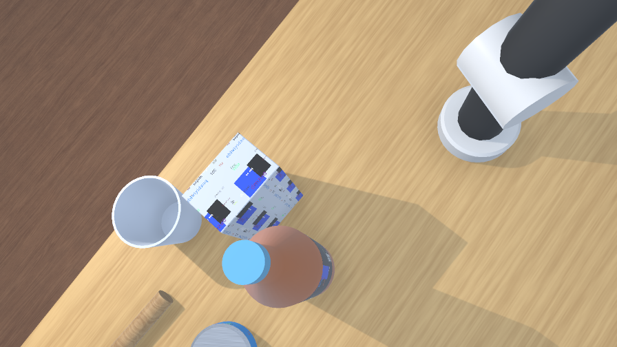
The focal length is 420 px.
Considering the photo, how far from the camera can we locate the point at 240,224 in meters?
0.461

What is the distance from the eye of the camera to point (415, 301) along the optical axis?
0.544m

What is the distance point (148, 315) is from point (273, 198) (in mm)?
247

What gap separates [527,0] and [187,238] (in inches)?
23.75

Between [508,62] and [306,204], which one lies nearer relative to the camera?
[508,62]

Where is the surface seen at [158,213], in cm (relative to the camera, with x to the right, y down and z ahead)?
(-21.8, 5.8, 60.7)

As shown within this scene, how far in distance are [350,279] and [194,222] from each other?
0.739 feet

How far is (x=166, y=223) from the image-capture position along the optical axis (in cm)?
61.4

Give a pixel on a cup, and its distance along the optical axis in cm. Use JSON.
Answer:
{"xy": [153, 214], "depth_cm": 59.8}

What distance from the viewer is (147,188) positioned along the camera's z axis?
557 millimetres

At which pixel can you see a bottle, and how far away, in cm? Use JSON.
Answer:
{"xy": [279, 266], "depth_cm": 32.8}

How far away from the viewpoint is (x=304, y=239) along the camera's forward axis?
1.279ft

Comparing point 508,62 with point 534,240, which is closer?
point 508,62

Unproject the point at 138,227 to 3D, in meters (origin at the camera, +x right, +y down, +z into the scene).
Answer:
(-0.228, 0.072, 0.560)

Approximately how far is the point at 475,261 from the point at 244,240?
0.374 meters

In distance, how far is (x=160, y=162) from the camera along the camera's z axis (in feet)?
4.914

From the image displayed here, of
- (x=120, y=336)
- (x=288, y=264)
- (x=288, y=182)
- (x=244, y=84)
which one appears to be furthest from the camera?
(x=244, y=84)

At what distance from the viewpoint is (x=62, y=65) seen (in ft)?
5.433

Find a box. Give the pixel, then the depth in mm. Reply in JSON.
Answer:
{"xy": [242, 191], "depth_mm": 437}

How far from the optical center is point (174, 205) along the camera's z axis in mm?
618
